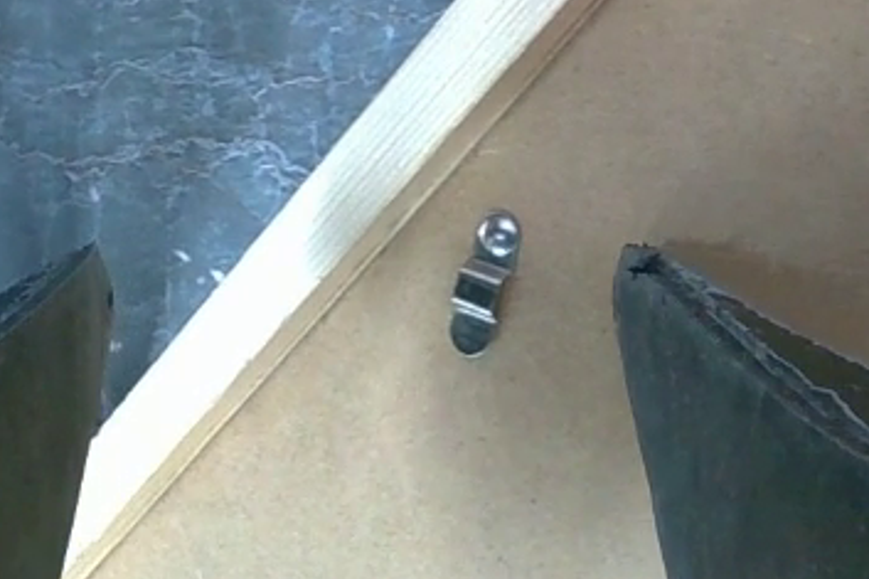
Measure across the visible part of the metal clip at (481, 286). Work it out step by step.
Physical span ≈ 2.4 cm
Endpoints: (463, 352), (503, 210)
Span in the image = √((503 - 463)² + (352 - 210)²) = 148 px
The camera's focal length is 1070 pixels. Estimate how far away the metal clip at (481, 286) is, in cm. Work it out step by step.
Depth = focal length · physical span / span in the image = 1070 · 2.4 / 148 = 17.4 cm
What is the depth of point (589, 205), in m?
0.16
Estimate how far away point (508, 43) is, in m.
0.16
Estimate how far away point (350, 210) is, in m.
0.18
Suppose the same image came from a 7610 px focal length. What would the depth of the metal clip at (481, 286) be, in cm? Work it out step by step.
Depth = focal length · physical span / span in the image = 7610 · 2.4 / 148 = 123.4 cm
